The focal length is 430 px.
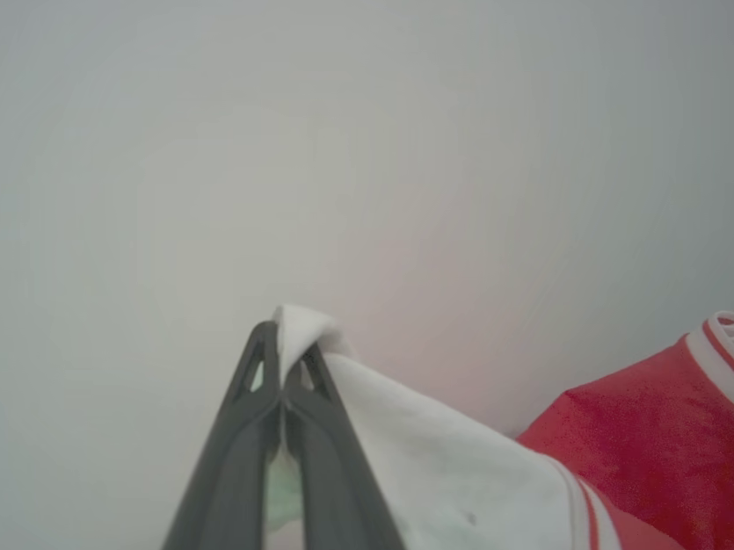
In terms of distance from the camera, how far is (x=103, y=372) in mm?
230

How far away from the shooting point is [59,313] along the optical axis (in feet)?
0.72

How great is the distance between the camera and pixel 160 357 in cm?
24.5

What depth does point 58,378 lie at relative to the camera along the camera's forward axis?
0.711 ft

